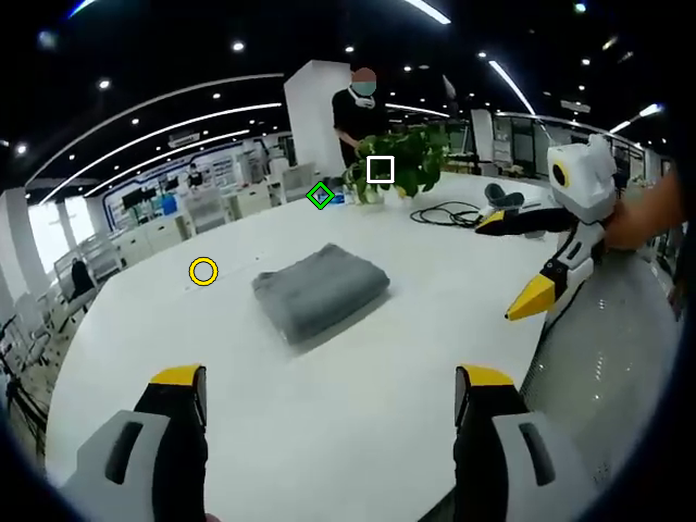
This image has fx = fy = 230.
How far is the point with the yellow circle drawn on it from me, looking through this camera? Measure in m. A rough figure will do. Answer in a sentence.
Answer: Measured from the camera, the point with the yellow circle drawn on it is 0.56 m away.
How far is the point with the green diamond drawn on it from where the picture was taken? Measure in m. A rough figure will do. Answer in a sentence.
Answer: The camera sees the point with the green diamond drawn on it at a depth of 1.08 m.
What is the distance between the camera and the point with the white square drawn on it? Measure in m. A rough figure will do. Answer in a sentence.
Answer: By my estimate, the point with the white square drawn on it is 0.72 m from the camera.
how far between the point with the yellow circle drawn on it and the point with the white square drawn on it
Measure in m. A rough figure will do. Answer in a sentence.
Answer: Taking depth into account, the point with the yellow circle drawn on it and the point with the white square drawn on it are 0.63 m apart.
